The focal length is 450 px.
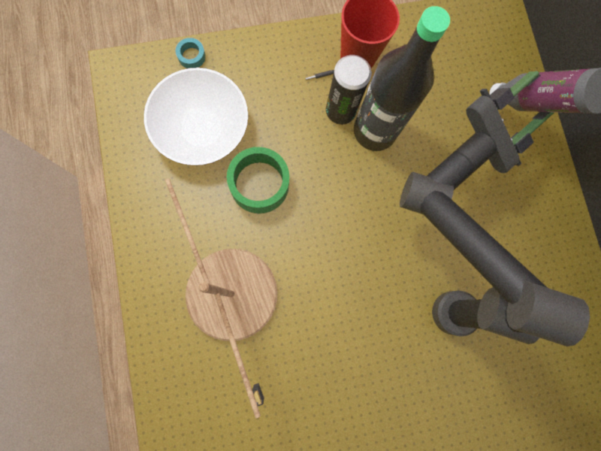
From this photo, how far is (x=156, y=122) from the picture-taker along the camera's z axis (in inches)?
28.23

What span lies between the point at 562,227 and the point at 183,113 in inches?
25.99

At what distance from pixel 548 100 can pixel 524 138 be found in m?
0.059

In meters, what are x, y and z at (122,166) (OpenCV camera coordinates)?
(-0.291, -0.097, 0.734)

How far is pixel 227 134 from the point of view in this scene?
0.744 meters

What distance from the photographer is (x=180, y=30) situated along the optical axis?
1462 millimetres

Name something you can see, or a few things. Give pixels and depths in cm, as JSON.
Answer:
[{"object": "cup", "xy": [367, 28], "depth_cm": 75.4}, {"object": "bowl", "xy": [195, 116], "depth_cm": 75.0}, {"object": "can", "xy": [347, 89], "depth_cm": 63.6}, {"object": "bottle", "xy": [559, 92], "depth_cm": 59.2}]

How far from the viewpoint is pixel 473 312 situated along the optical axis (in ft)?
1.941

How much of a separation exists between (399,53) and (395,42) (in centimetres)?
28.6

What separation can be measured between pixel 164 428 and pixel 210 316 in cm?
17.6

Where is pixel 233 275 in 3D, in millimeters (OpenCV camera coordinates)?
(-105, 78, 697)

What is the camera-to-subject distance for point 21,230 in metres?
0.994

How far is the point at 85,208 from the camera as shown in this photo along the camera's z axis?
134.6 cm

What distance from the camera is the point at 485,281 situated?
727 millimetres

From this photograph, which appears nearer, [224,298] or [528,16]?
[224,298]

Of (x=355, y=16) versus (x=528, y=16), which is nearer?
(x=355, y=16)

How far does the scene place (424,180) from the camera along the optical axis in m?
0.605

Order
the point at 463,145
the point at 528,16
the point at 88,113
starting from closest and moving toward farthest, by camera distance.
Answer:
the point at 463,145 → the point at 528,16 → the point at 88,113
